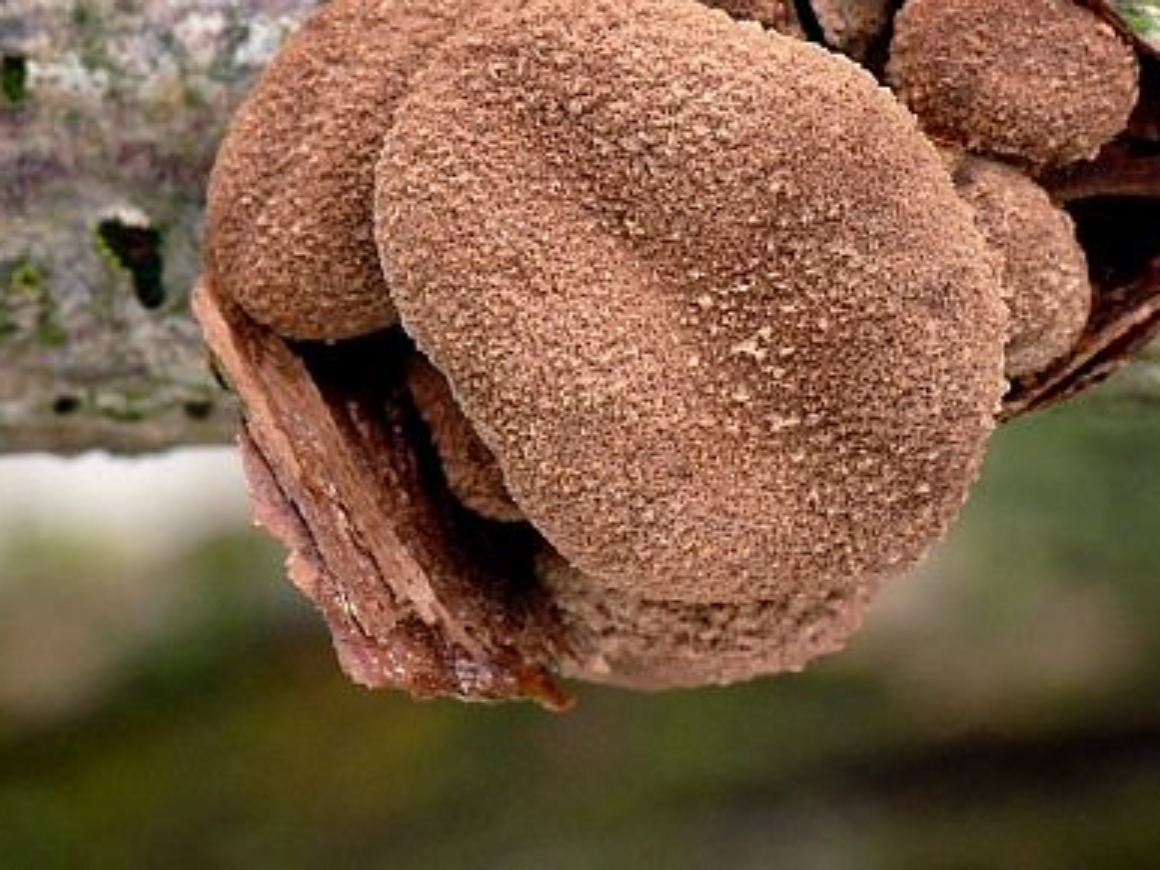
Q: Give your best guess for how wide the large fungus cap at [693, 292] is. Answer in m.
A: 0.014 m.
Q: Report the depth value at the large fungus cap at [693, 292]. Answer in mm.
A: 60 mm.
